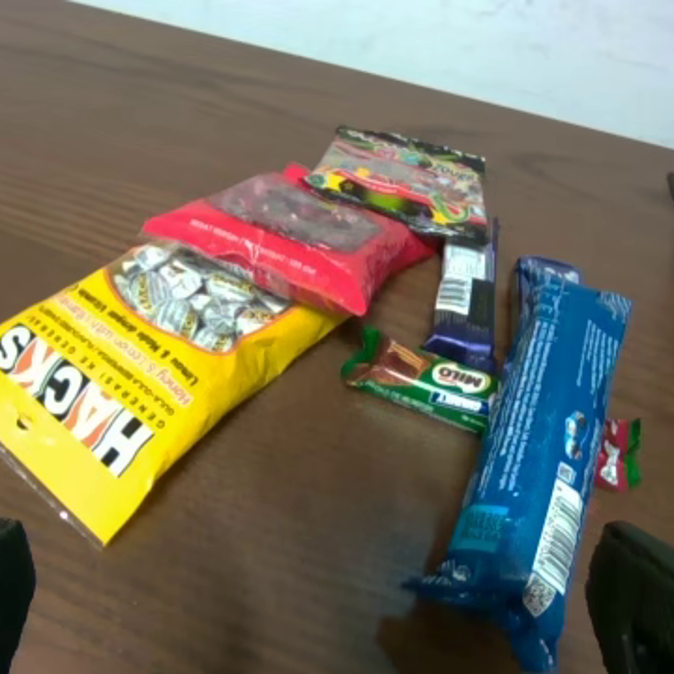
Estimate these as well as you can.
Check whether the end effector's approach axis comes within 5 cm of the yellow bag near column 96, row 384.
no

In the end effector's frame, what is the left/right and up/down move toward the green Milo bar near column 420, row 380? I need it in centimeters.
5.3 cm to the right and 7.1 cm down

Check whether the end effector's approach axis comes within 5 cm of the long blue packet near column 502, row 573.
no

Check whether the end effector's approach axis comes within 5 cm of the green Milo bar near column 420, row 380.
no

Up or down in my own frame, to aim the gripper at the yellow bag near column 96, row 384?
down

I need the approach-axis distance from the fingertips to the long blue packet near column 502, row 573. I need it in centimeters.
7.4 cm

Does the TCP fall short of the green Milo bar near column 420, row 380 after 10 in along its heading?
no

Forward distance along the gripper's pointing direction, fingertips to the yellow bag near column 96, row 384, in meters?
0.142 m

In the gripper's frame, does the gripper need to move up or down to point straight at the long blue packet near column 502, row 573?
down

